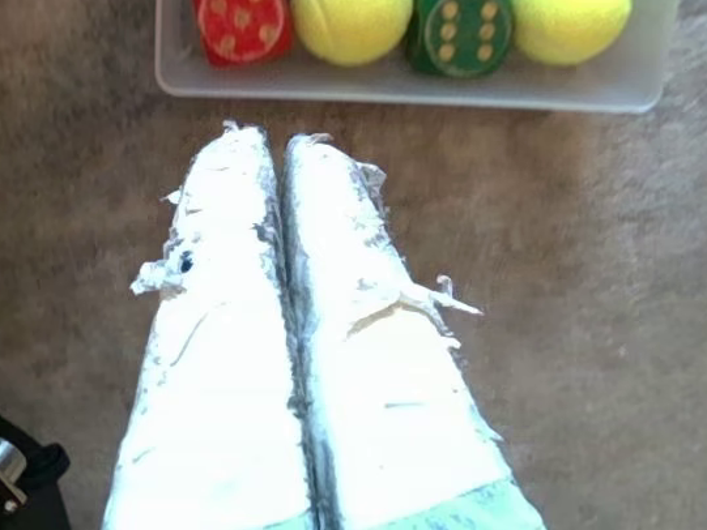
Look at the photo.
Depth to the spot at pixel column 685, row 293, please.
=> 0.603 meters from the camera.
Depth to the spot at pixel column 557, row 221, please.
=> 0.569 meters from the camera.
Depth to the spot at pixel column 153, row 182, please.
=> 0.519 meters from the camera.
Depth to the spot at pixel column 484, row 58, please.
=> 0.472 meters from the camera.
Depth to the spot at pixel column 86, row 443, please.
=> 0.573 meters from the camera.
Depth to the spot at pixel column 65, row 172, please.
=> 0.508 meters from the camera.
